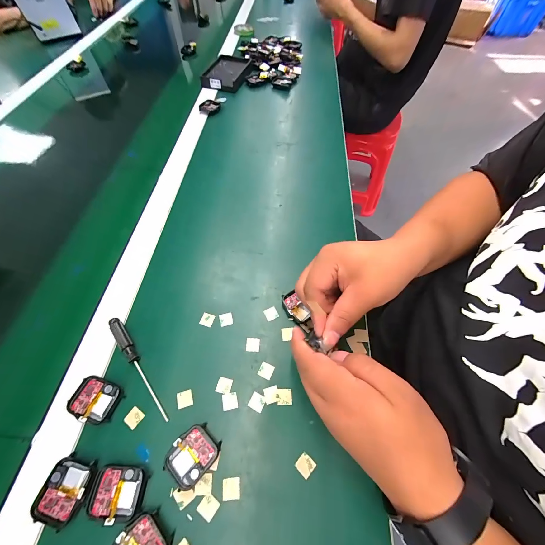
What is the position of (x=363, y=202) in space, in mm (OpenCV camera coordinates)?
(492, -376, 1298)

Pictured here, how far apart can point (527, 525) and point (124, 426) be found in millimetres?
343

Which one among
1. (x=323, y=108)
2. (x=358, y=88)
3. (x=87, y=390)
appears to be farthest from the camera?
(x=358, y=88)

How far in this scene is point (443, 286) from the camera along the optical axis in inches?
11.36

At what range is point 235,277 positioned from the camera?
1.093ft

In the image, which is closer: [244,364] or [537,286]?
[537,286]

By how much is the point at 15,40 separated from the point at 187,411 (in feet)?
4.375

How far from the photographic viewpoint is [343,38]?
0.841m

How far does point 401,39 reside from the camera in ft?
2.300

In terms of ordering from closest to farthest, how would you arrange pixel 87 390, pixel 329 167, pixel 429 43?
pixel 87 390, pixel 329 167, pixel 429 43

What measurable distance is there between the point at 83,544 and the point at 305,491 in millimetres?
189

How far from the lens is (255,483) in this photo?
22.4 centimetres

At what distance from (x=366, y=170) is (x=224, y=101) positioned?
1209 mm

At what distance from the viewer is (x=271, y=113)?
21.54 inches

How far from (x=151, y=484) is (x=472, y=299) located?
1.138ft

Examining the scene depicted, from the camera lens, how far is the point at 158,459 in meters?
0.227

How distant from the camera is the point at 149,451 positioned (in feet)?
0.759

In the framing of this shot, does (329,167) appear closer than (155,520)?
No

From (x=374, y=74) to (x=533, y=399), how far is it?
106.8 centimetres

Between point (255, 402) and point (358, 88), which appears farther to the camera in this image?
point (358, 88)

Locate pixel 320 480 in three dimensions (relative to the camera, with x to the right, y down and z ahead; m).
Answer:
(0.045, 0.194, 0.225)

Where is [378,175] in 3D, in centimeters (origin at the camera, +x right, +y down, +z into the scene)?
(52.5, -47.9, 119.1)

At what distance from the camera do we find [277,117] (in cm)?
54.1
